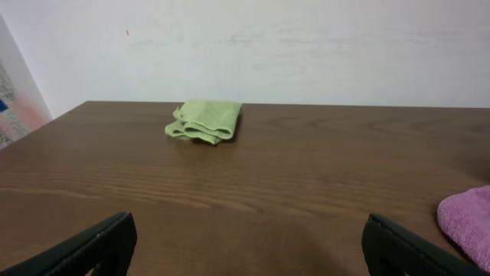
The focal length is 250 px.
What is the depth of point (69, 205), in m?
0.35
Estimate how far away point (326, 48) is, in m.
0.57
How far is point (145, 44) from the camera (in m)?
0.63
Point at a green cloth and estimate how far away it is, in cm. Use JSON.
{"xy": [207, 117], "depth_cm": 48.3}
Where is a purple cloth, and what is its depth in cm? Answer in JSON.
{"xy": [463, 210], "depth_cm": 30.2}
